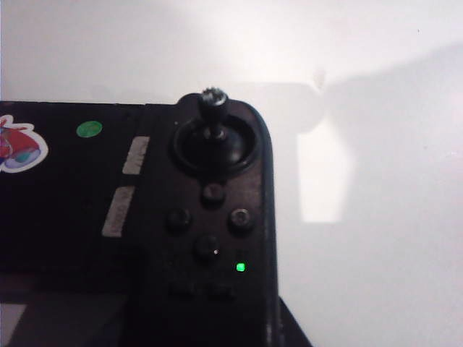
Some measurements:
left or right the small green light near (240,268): right
